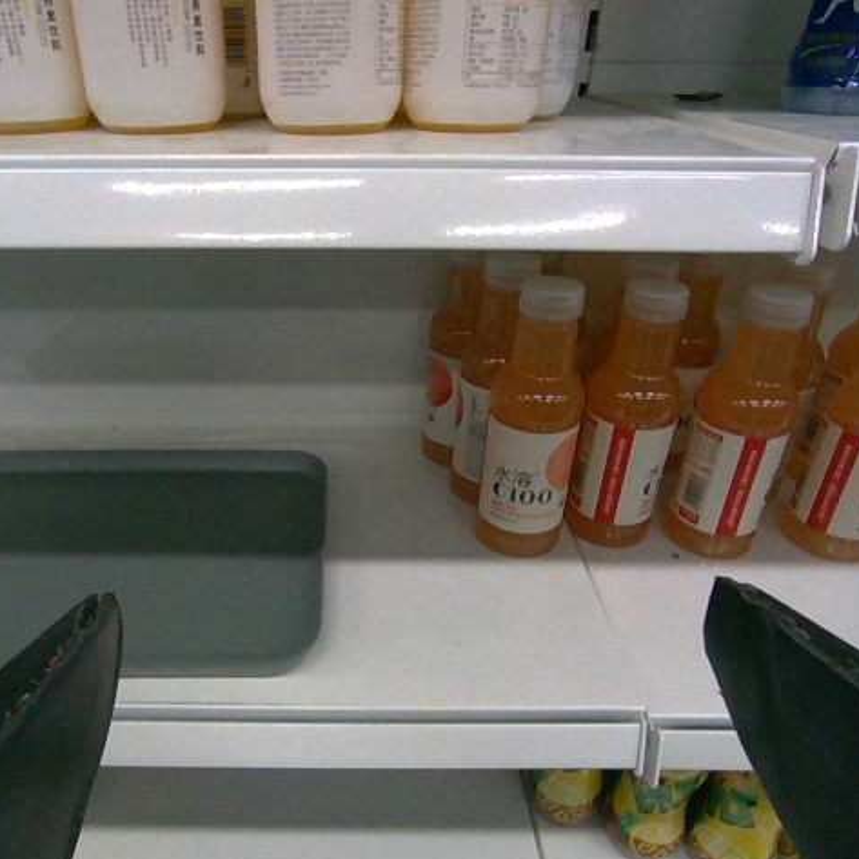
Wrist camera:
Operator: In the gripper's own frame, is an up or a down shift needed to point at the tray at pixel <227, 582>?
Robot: The gripper should go down.
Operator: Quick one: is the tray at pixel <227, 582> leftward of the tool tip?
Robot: yes
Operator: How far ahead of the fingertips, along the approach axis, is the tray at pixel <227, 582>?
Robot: 0.309 m more.
